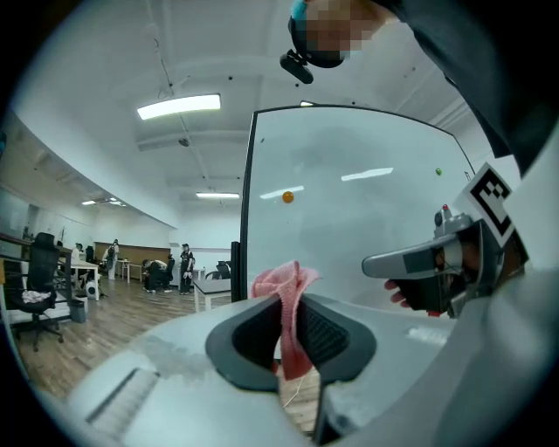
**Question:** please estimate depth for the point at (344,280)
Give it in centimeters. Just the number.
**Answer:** 29.4

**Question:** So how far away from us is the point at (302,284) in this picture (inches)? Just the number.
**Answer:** 4.0

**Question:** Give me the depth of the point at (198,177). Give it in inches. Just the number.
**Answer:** 137.5

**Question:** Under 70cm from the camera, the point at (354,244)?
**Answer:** Yes.

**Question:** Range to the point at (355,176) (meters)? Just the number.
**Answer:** 0.350

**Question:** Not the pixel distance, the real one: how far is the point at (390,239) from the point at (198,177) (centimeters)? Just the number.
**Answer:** 452.2

